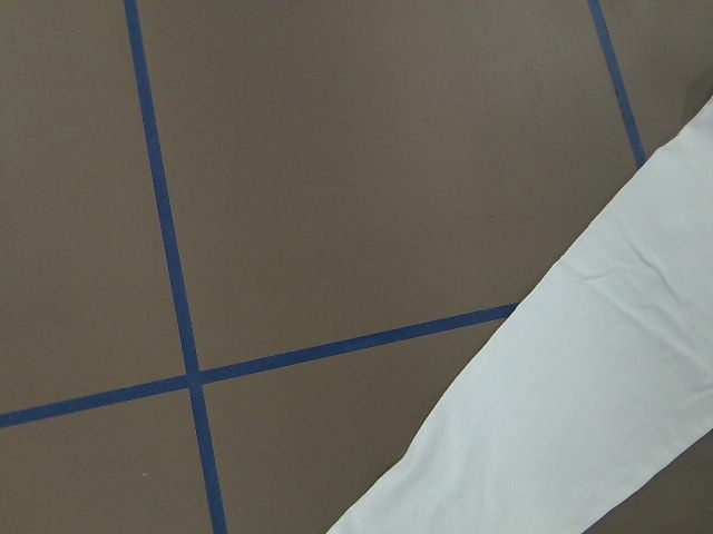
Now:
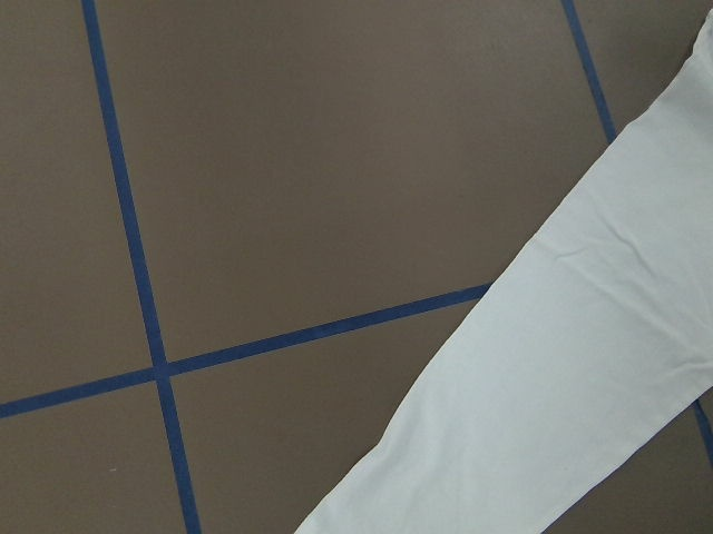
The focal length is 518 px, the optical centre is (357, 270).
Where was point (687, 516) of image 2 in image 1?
out of view
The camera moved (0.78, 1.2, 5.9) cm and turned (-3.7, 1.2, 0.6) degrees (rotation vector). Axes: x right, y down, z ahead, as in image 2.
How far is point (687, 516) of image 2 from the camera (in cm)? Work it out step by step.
In image 1: out of view, so can't triangulate
Estimated depth ≈ 36.0 cm
